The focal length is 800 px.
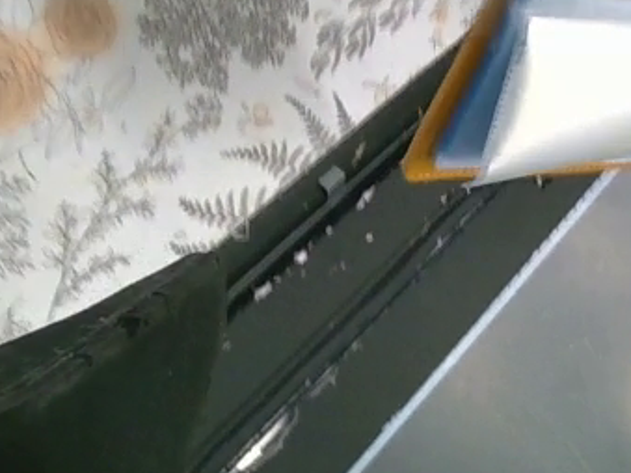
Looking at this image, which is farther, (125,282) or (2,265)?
(125,282)

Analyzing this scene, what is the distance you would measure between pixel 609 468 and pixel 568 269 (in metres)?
0.179

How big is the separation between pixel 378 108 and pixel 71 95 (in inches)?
6.34

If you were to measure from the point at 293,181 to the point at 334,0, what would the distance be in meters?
0.093

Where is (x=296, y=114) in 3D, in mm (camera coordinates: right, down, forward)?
(-8, -61, 399)

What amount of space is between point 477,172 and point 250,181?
0.177 meters

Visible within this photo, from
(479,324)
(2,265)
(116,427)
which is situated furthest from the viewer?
(479,324)

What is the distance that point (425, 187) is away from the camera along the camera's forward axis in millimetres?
453

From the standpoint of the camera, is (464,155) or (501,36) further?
(464,155)

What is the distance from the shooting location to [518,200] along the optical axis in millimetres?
495

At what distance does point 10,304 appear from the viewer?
341 mm

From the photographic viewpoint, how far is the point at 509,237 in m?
0.496

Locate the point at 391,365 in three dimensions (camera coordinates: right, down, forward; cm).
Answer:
(4.5, 7.2, 45.7)

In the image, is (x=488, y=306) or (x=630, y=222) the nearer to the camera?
(x=488, y=306)

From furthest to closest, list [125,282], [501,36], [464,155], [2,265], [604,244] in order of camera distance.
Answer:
[604,244] → [125,282] → [2,265] → [464,155] → [501,36]

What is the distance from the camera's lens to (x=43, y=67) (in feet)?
1.087

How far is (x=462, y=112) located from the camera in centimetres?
21.9

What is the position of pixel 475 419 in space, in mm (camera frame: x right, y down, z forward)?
(102, 115, 507)

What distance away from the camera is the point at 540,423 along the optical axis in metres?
0.547

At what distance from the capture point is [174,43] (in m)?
0.358

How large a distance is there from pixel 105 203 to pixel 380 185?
0.484 ft

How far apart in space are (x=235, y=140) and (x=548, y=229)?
0.771 ft

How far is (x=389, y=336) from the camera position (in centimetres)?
45.2
